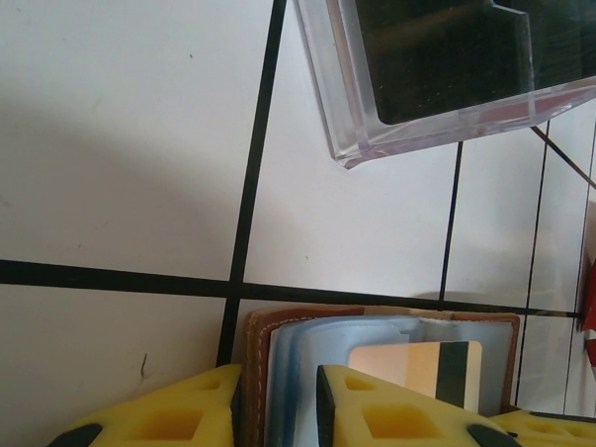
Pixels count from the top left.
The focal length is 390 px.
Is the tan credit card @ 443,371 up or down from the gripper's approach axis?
It's down.
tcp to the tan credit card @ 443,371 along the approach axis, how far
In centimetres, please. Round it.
About 3 centimetres along the axis.
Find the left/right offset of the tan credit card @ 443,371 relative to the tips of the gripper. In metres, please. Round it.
It's 0.06 metres right.
